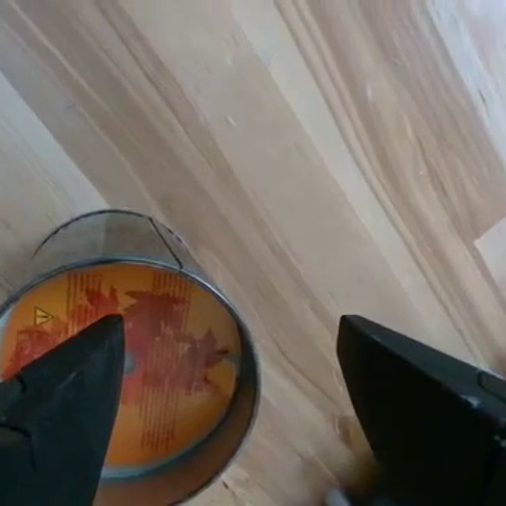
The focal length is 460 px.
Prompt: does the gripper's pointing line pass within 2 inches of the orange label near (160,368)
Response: yes

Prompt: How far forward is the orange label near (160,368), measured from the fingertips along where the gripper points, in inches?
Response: That'd be 0.7 inches.

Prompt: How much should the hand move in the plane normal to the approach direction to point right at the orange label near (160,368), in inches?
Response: It's 0.8 inches to the left and 0.9 inches down.

